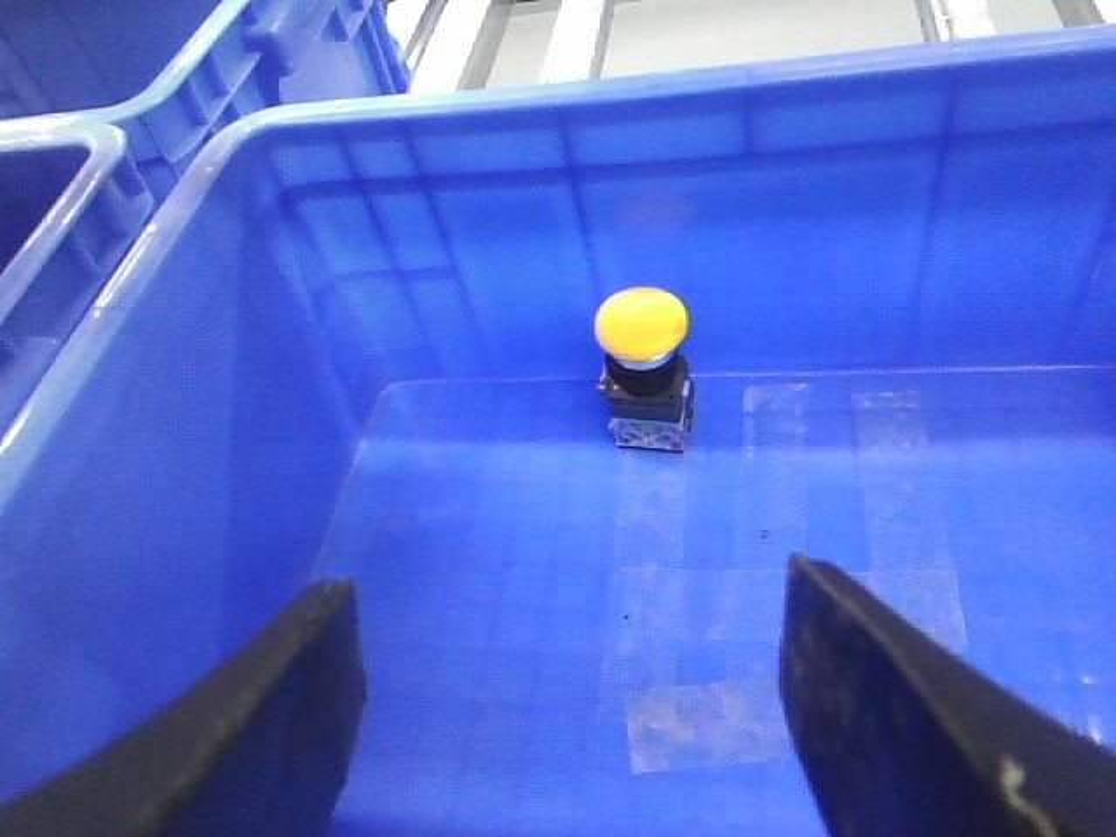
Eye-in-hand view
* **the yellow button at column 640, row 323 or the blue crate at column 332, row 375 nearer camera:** the yellow button
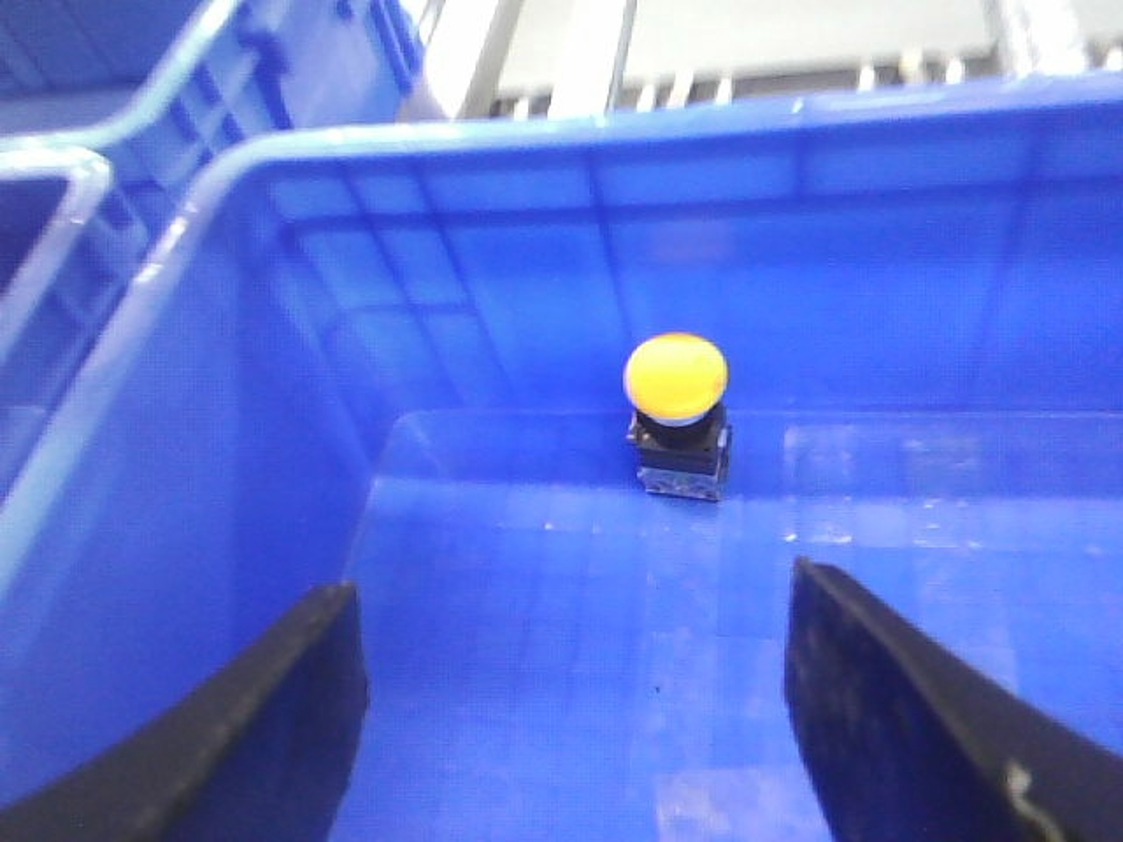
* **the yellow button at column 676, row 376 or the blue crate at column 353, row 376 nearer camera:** the yellow button
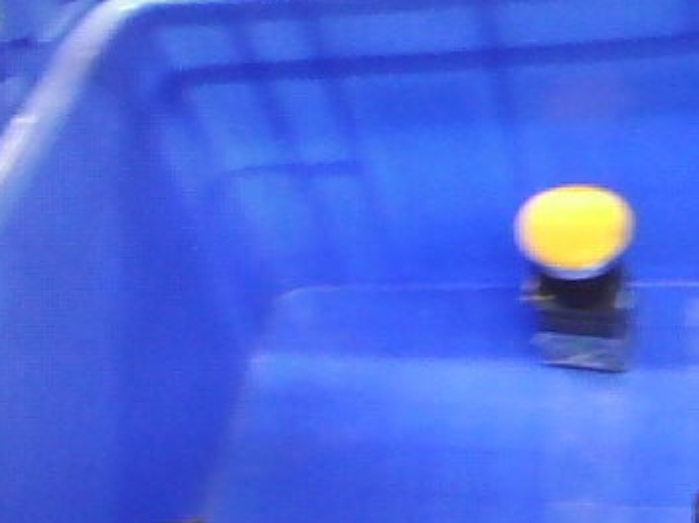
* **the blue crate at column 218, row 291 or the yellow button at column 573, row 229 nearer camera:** the yellow button
